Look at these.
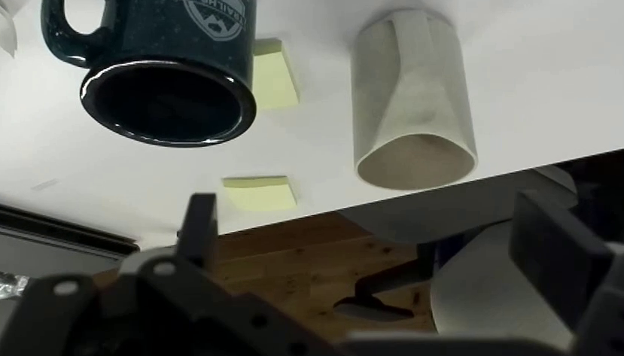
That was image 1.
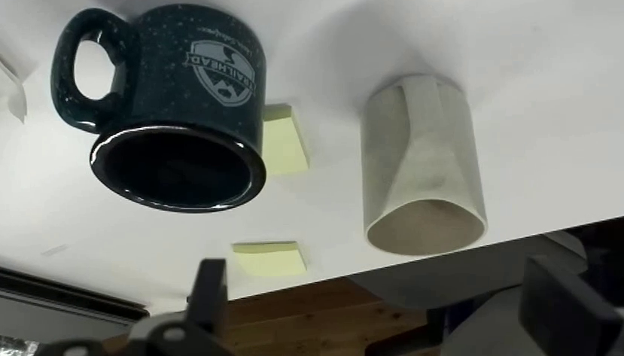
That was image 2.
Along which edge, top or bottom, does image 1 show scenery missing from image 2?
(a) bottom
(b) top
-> a
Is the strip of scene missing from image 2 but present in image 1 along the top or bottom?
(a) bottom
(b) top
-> a
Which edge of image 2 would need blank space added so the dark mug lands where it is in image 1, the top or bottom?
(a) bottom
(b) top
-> a
